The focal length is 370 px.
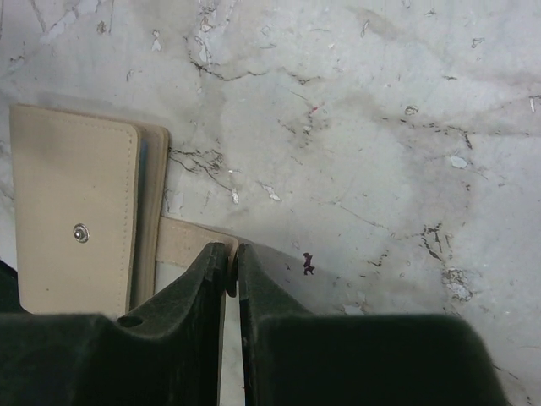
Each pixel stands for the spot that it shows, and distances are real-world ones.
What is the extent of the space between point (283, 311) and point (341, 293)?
0.072 metres

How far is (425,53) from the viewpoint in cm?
12.4

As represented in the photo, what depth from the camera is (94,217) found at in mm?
156

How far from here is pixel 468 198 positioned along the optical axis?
12.7 centimetres

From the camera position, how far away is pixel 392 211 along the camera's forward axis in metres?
0.136

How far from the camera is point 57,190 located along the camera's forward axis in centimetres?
16.0

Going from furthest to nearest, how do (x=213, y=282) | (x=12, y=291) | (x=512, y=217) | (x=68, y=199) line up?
1. (x=12, y=291)
2. (x=68, y=199)
3. (x=512, y=217)
4. (x=213, y=282)

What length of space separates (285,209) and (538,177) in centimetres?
8.4

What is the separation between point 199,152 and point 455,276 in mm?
109

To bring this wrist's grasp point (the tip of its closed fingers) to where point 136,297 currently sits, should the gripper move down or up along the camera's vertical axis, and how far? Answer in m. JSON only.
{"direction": "down", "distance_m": 0.025}

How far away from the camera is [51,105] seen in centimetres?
17.6

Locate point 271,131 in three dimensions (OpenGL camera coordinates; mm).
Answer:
(0, 28, -144)

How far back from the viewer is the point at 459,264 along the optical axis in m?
0.132

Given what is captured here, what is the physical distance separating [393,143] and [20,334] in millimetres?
124

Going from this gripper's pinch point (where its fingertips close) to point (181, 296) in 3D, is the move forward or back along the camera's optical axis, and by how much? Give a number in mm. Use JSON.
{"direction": "back", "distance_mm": 61}

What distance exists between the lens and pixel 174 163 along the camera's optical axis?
6.30 inches

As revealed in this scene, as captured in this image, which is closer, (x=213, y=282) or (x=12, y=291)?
(x=213, y=282)

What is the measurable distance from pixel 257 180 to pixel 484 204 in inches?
3.17

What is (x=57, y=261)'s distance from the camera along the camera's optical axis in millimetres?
169

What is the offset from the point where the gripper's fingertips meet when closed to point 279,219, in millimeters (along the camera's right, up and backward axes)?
(19, 13, -1)

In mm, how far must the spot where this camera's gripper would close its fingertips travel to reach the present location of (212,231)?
15

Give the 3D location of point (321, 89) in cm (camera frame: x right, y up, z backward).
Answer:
(1.8, 4.2, -13.6)

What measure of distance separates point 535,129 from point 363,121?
0.052 meters

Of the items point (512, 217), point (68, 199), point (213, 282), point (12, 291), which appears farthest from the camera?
point (12, 291)

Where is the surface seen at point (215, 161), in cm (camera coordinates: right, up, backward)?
(-2.4, 1.8, -15.4)

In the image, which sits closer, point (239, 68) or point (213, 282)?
point (213, 282)
